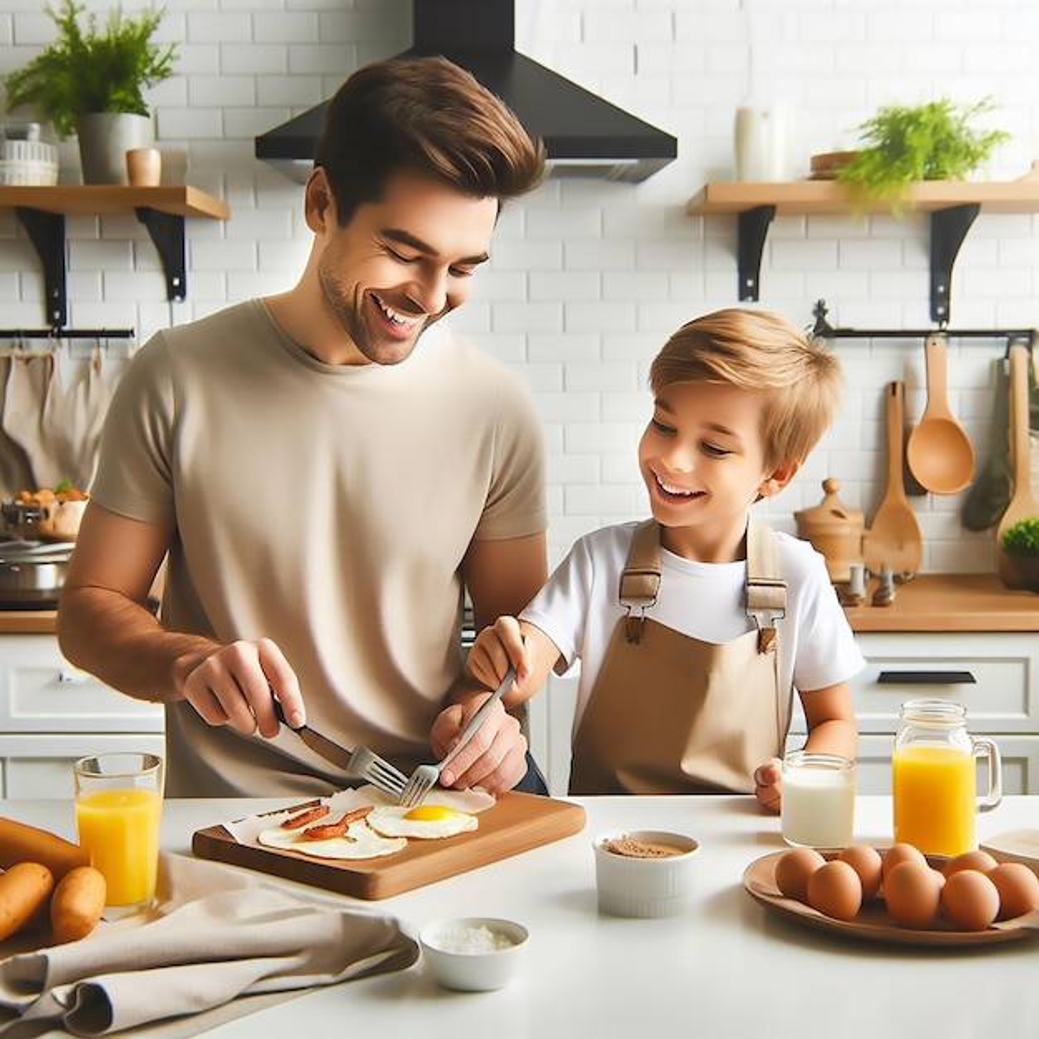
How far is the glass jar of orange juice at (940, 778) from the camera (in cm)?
158.3
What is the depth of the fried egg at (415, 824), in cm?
159.1
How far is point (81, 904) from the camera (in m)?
1.283
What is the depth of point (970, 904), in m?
1.276
